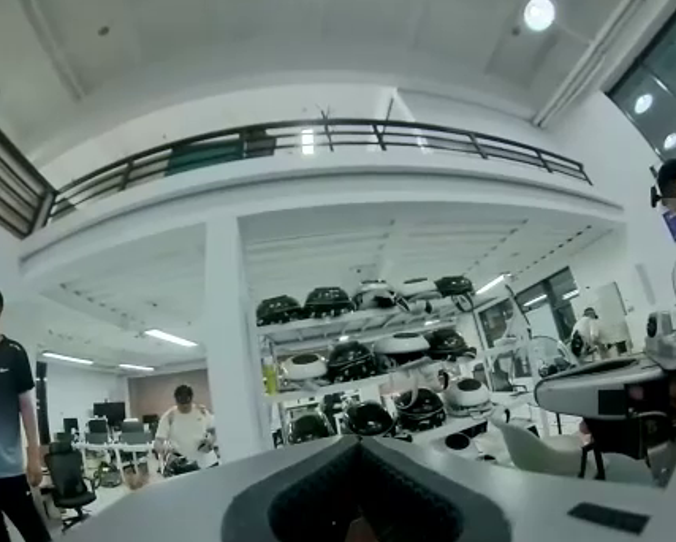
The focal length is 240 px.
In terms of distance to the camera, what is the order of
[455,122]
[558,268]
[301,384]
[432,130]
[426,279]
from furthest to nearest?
[558,268] > [455,122] > [432,130] > [426,279] > [301,384]

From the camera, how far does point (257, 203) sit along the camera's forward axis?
166.3cm

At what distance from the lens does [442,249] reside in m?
3.160

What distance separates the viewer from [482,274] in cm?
425.2

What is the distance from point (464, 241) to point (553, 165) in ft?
6.367

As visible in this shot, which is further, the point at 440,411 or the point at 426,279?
the point at 426,279

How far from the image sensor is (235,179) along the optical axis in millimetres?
1666

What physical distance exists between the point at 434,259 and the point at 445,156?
173.2 cm

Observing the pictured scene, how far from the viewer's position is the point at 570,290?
345.5 centimetres

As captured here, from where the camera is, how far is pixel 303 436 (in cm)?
123.2

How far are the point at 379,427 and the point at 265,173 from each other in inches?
73.37

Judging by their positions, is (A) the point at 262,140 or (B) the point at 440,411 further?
(A) the point at 262,140

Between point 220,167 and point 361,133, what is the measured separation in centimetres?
147.1

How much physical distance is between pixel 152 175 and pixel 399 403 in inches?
118.71

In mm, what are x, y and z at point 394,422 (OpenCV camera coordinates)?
(381, 1009, 1367)

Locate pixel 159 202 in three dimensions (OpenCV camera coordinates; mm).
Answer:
(-1342, -569, 1615)

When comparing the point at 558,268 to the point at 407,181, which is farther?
the point at 558,268

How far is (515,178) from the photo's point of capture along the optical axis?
6.535ft

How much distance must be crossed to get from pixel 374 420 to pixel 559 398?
1413 mm

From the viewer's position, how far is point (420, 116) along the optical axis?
293.0cm

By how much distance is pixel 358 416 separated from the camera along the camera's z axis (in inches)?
52.39

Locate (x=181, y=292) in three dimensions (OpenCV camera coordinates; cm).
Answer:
(-203.6, 20.8, 283.4)

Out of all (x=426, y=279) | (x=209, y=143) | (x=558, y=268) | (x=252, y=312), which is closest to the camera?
(x=252, y=312)
